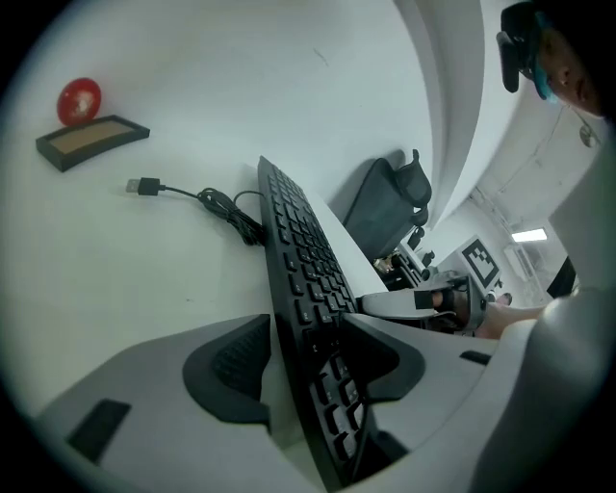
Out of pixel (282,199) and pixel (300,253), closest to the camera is pixel (300,253).
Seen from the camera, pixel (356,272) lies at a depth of 0.294 metres.
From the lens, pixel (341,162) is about 0.462 metres away.
